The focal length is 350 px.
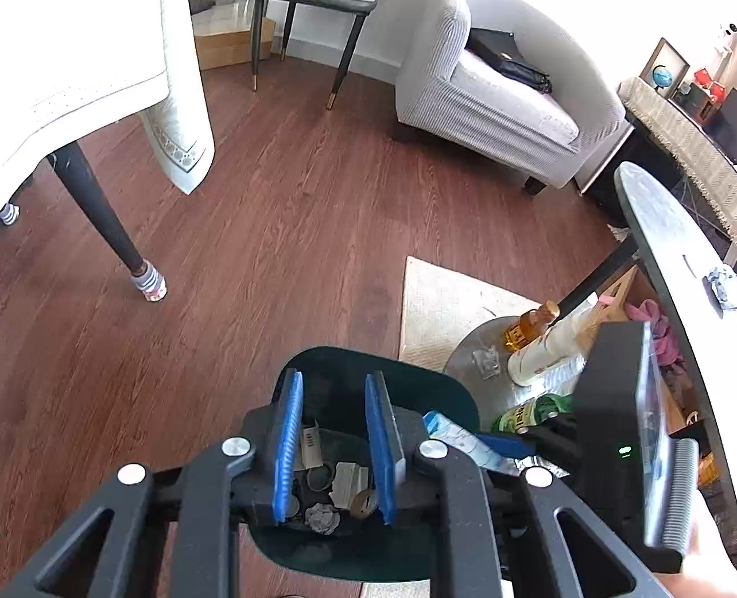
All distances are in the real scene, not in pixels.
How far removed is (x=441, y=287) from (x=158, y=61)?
0.729 m

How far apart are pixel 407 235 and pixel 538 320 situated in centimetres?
43.5

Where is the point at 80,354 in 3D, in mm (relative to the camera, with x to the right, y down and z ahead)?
(-522, 107, 479)

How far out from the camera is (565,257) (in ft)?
3.640

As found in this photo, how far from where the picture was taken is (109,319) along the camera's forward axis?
0.536 meters

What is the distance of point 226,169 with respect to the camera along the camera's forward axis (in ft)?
2.726

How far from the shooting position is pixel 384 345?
0.700 metres

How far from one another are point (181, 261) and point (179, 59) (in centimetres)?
47.9

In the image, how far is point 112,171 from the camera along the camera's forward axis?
71.3cm

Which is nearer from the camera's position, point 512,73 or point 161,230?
point 161,230

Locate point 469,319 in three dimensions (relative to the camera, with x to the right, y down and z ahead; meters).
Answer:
(0.238, 0.047, 0.803)

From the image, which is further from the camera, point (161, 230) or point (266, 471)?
point (161, 230)

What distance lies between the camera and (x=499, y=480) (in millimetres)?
75

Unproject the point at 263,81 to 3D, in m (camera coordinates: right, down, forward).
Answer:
(-0.397, -0.862, 1.153)

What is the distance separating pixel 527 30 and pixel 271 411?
161.1cm

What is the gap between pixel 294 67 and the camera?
1.292m

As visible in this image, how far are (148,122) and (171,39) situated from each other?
125 millimetres

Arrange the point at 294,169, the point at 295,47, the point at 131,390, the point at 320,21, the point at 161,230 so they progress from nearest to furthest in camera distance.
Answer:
the point at 131,390 < the point at 161,230 < the point at 294,169 < the point at 320,21 < the point at 295,47

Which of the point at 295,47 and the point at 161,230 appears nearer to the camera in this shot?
the point at 161,230

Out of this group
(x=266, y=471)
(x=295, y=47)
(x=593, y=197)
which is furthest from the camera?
(x=593, y=197)

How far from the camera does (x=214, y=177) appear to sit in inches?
31.59

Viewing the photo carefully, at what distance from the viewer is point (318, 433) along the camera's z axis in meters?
0.551

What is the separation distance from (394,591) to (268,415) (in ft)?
1.927
